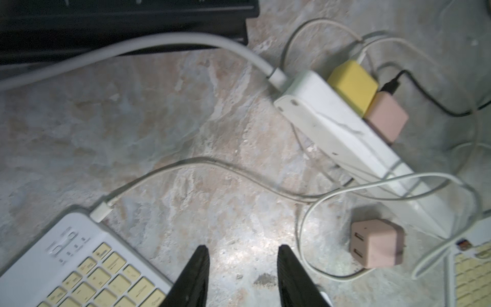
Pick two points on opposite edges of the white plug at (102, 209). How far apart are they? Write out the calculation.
True size ≈ 1.8 cm
Edges: (93, 219), (108, 204)
Size in the image = √((108 - 93)² + (219 - 204)²) = 21 px
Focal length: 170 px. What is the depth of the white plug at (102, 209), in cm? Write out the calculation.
Depth = focal length × true size / size in the image = 170 × 1.8 / 21 = 14.6 cm
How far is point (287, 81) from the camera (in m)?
0.15
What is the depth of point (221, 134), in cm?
17.0
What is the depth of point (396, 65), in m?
0.20
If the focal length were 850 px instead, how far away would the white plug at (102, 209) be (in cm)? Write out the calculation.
Depth = focal length × true size / size in the image = 850 × 1.8 / 21 = 72.9 cm
